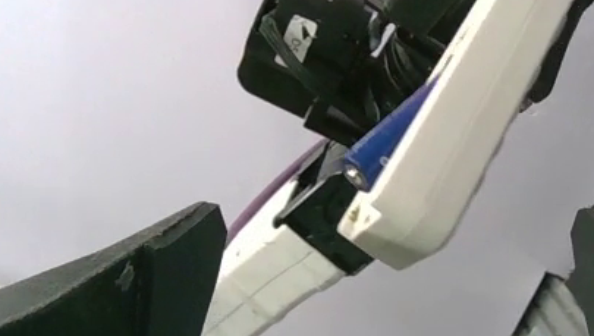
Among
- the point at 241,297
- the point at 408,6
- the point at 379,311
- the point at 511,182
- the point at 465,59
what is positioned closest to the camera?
the point at 465,59

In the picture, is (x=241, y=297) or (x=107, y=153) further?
(x=107, y=153)

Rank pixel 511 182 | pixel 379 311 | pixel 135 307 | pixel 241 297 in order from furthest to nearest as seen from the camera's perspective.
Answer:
pixel 379 311 > pixel 511 182 > pixel 241 297 > pixel 135 307

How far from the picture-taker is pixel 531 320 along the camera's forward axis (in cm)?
77.2

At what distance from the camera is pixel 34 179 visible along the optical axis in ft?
2.57

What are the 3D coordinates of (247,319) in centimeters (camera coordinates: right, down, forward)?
(-2.9, 9.5, 42.1)

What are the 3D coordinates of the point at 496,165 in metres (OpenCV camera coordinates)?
(0.239, -0.003, 0.735)

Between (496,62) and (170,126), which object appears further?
(170,126)

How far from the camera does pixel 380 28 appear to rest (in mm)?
320

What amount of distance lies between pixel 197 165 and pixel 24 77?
0.20 meters

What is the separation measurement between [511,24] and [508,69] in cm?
1.3

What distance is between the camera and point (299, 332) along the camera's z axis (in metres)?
0.80

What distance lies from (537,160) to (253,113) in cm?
34.0

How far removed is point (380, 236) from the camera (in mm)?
132

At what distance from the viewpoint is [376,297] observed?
30.85 inches

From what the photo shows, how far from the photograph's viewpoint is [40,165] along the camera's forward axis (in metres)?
0.78

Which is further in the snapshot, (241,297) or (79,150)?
(79,150)

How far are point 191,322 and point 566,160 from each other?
685 mm

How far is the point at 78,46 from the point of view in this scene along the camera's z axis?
0.74 meters

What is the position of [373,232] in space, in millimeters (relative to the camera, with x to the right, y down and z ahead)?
(16, 13, 132)

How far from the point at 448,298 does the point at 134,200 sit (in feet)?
1.28

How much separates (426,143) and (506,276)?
69.4 centimetres

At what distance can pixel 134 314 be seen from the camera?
0.11 meters
